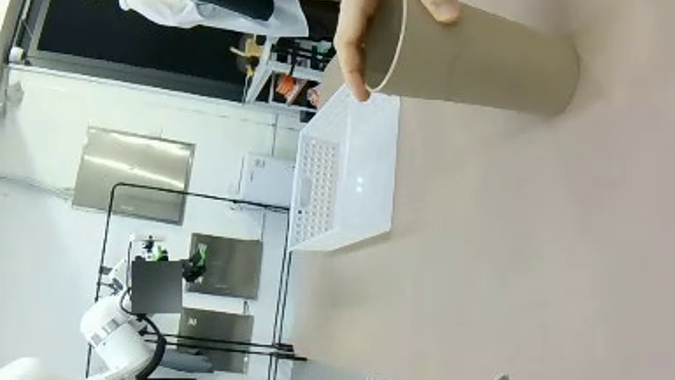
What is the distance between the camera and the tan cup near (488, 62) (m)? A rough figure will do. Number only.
0.45
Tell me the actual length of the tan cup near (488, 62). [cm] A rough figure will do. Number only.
17
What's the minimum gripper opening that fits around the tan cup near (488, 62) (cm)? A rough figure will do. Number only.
7
